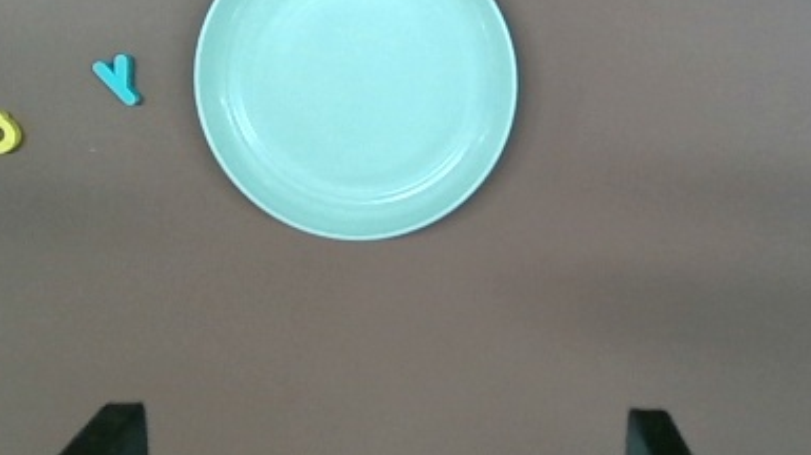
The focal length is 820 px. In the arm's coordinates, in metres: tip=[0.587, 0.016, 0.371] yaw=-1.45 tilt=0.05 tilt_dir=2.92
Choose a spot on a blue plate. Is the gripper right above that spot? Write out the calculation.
Blue plate: pixel (354, 64)
Going straight down, the gripper lands at: (435, 127)
Gap right in the picture ~ -0.051 m
Gap up in the picture ~ 0.041 m
Picture right, in the arm's axes = (cos(yaw), sin(yaw)) = (cos(-1.45), sin(-1.45)) = (0.121, -0.993)
Picture up, in the arm's axes = (-sin(yaw), cos(yaw)) = (0.993, 0.121)
Move = gap right * picture right + gap up * picture up = -0.051 * (0.121, -0.993) + 0.041 * (0.993, 0.121) = (0.035, 0.056) m
Goal = tip + move = (0.587, 0.016) + (0.035, 0.056) = (0.622, 0.072) m
Distance to move = sqrt(0.035**2 + 0.056**2) = 0.066 m
Lined up (within 0.02 m)? 0.066 >= 0.02, so no
